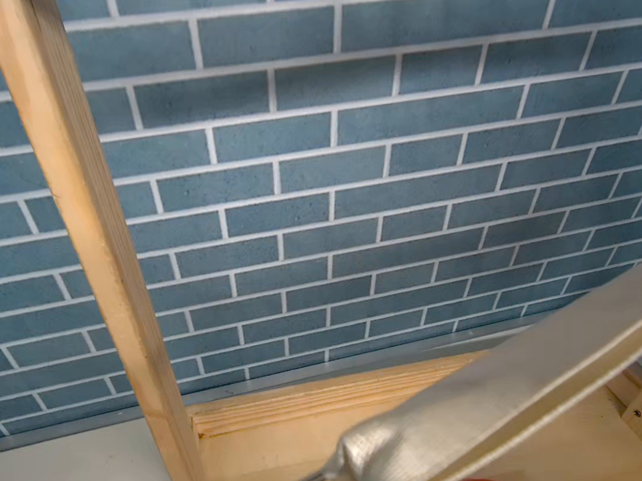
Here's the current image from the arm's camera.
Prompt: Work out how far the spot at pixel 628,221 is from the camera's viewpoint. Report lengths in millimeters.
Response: I'd say 644 mm.

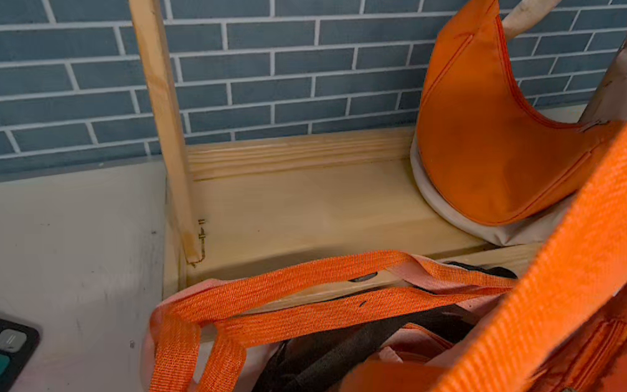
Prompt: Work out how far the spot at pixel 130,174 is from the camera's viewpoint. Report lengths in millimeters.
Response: I'd say 574 mm.

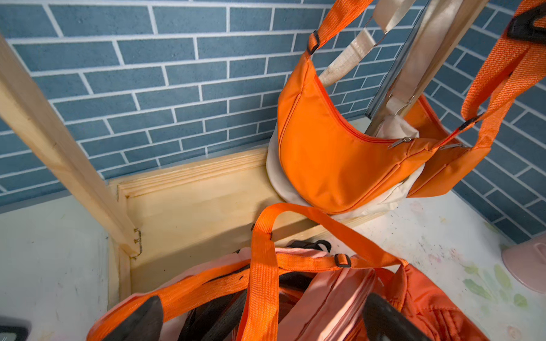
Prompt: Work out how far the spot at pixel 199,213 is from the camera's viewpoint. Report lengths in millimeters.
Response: I'd say 412 mm.

